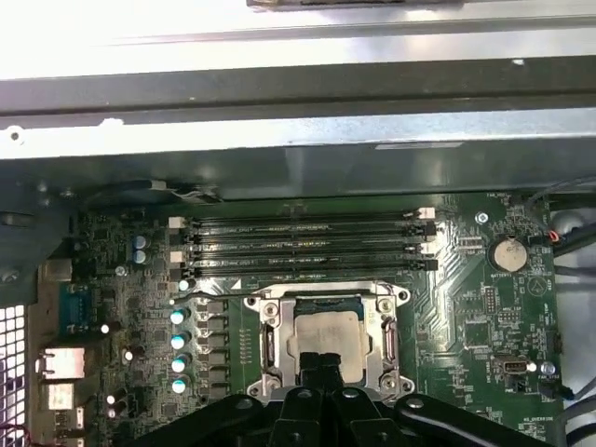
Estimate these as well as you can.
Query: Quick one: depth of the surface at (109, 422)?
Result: 22.3 centimetres.
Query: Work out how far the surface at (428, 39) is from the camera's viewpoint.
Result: 26.1 centimetres.
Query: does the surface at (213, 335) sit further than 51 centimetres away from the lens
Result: No.
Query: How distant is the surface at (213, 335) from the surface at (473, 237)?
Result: 17.2 centimetres.
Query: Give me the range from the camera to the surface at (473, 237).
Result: 23.1 centimetres.
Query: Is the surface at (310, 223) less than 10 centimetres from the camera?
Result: No.
